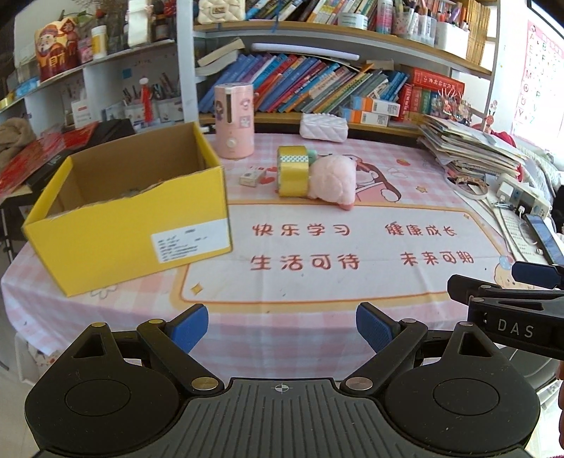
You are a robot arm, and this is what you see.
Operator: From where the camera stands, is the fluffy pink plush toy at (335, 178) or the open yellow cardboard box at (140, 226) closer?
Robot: the open yellow cardboard box
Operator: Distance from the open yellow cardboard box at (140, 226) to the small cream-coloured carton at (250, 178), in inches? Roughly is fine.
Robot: ~9 inches
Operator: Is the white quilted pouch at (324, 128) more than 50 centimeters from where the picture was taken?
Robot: yes
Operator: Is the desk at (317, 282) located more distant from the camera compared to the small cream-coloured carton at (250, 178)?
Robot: no
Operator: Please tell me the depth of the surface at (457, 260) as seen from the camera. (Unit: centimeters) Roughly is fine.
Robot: ~32 centimeters
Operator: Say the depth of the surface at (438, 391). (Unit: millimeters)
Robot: ~50 millimeters
